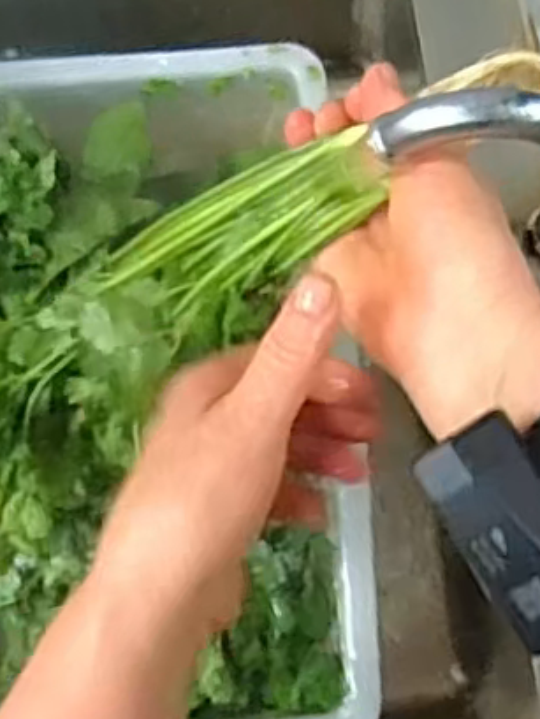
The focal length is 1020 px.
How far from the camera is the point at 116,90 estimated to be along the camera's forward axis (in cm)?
62.0

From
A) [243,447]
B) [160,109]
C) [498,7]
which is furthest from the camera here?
[160,109]

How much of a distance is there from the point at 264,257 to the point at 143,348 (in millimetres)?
59

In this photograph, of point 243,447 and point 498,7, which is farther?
point 498,7

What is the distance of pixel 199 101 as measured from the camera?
620mm

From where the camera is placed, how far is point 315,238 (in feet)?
1.307

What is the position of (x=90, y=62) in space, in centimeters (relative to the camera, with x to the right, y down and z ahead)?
(-11.0, -18.3, 62.7)

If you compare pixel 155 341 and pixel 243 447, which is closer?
pixel 243 447

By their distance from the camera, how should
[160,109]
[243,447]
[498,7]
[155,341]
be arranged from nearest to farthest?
[243,447] < [155,341] < [498,7] < [160,109]

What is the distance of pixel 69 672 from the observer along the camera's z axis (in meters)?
0.296

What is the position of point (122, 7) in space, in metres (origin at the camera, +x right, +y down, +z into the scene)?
(-0.092, -0.220, 0.638)

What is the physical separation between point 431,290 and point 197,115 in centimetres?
31.5

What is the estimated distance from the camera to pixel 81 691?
0.961 ft

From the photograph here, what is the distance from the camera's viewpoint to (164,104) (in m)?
0.619

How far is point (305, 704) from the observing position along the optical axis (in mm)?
536

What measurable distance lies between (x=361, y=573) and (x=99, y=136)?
0.980ft

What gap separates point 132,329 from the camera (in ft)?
1.310

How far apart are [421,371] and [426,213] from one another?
5.6 centimetres

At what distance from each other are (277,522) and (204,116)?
9.79 inches

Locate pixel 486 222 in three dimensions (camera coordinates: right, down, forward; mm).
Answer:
(75, -48, 349)

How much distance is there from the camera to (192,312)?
0.405 metres

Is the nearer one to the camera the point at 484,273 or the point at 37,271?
the point at 484,273
